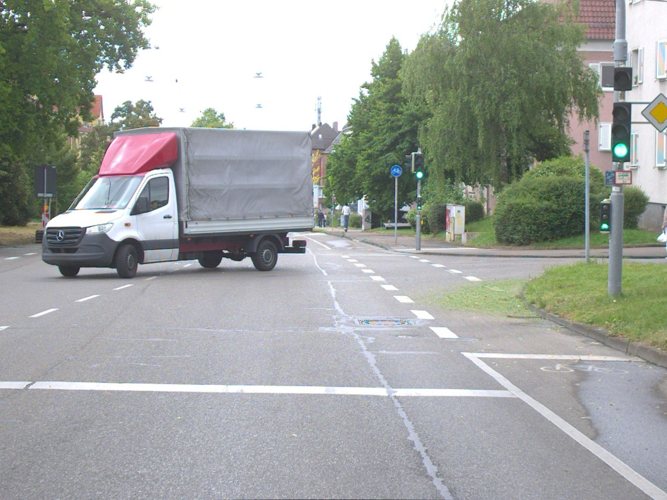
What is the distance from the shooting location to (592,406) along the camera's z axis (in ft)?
39.3

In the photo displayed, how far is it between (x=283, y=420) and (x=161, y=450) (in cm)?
159

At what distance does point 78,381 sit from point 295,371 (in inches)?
89.1

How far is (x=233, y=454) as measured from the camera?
30.1ft

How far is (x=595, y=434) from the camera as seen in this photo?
10364 millimetres

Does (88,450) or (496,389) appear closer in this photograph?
(88,450)

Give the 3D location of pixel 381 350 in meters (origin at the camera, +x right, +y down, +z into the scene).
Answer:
(0.54, 1.14, 16.35)

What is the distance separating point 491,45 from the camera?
5325 centimetres

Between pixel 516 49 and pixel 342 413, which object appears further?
pixel 516 49

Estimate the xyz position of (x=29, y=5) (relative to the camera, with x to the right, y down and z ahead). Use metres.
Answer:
(-9.84, -7.88, 46.23)

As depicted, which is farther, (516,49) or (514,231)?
(516,49)

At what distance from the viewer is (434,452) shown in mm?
9413

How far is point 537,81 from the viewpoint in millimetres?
53860

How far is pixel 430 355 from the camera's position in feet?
52.3

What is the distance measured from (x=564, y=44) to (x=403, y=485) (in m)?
48.9

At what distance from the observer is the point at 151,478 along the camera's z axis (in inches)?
324

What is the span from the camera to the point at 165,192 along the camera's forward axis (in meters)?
30.7

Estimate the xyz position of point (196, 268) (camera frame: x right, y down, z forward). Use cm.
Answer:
(-313, 43, 3258)

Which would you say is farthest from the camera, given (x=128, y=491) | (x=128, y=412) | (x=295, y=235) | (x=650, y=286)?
(x=295, y=235)

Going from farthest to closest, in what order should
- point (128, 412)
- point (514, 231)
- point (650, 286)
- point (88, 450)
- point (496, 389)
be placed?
1. point (514, 231)
2. point (650, 286)
3. point (496, 389)
4. point (128, 412)
5. point (88, 450)

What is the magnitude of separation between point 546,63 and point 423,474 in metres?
46.8

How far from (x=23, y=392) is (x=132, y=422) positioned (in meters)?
1.93

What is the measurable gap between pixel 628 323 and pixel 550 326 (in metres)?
1.72
